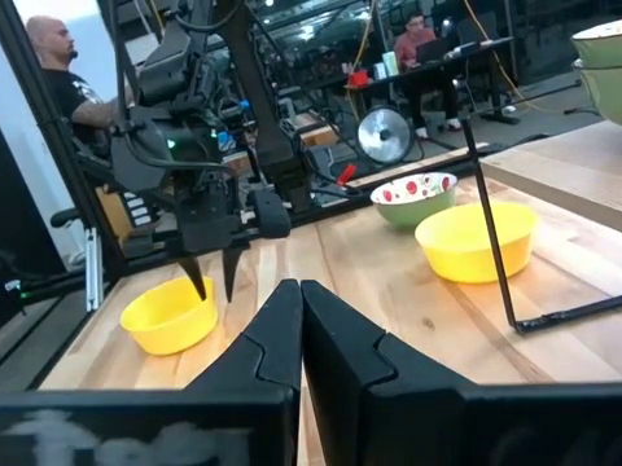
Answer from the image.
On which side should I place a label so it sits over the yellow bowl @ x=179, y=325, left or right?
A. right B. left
B. left
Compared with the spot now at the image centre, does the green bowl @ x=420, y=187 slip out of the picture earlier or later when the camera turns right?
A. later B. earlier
A. later
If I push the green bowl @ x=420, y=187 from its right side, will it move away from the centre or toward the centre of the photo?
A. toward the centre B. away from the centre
A. toward the centre
